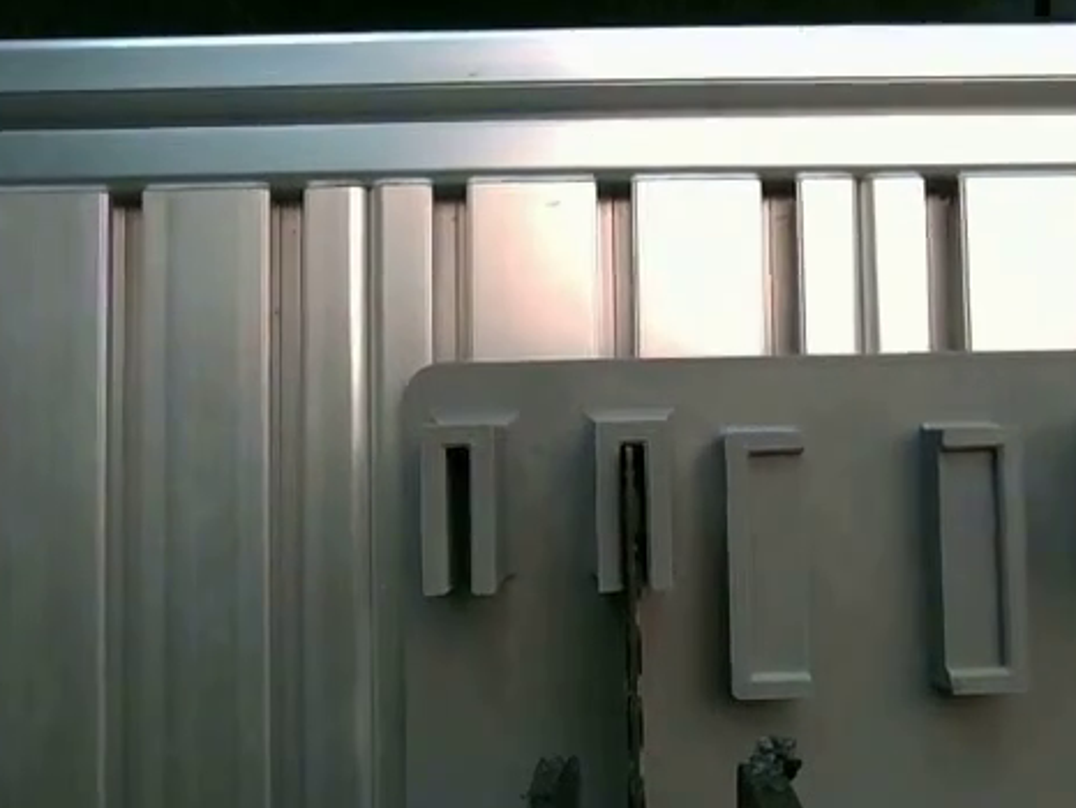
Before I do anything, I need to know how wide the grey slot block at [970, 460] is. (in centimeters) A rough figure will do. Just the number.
2
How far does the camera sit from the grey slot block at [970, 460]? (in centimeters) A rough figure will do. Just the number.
20
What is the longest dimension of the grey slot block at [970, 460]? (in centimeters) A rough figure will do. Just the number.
6
